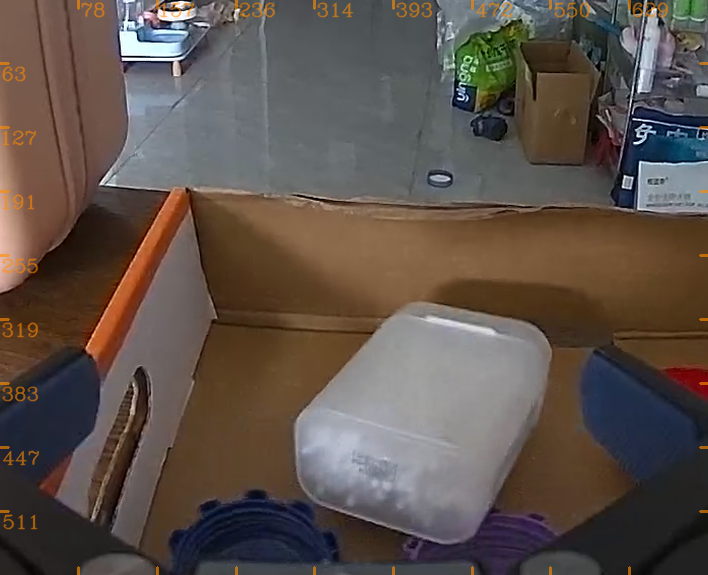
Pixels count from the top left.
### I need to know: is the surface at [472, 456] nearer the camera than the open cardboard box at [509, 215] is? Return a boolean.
True

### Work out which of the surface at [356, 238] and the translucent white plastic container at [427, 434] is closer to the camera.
The translucent white plastic container at [427, 434].

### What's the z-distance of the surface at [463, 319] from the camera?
Around 11.0 in.

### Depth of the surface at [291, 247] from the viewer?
Around 12.4 in.

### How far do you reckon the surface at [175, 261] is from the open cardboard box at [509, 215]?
Around 5.2 in.

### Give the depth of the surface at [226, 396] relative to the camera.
Around 12.0 in.

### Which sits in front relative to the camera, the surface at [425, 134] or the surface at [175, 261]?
The surface at [175, 261].

